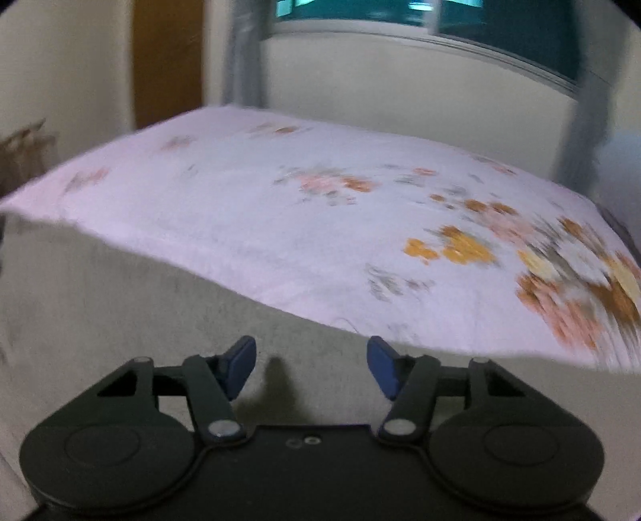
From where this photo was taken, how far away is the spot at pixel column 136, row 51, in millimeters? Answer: 1447
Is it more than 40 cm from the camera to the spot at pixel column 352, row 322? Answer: No.
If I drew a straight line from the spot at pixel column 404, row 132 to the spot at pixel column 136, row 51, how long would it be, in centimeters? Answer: 200.8
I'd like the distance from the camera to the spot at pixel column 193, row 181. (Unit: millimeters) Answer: 451
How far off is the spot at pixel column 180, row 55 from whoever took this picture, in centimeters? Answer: 139.2
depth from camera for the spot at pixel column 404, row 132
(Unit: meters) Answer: 1.268
